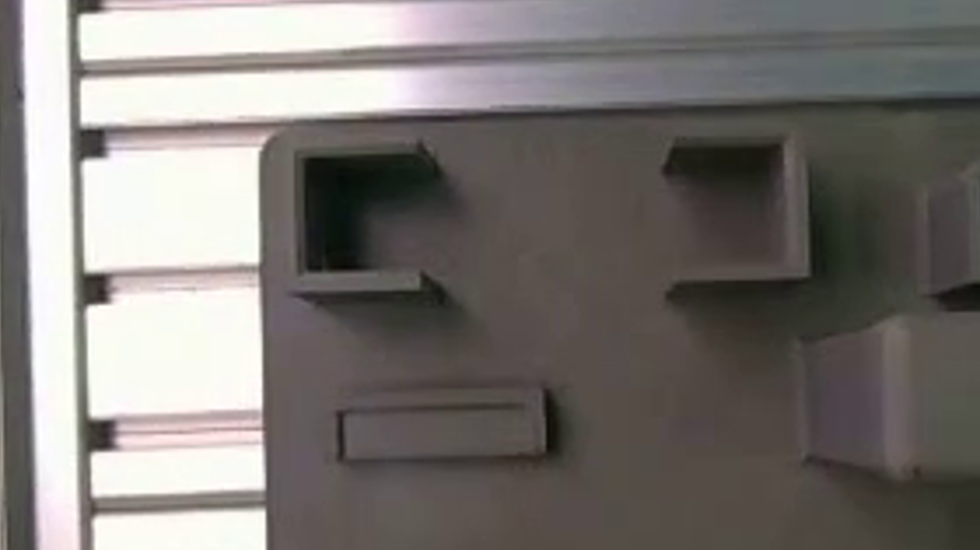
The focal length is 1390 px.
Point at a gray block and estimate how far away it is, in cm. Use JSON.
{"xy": [908, 401], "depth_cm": 23.3}
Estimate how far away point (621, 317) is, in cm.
37.0
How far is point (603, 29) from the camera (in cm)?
37.9
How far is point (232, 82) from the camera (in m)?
0.377
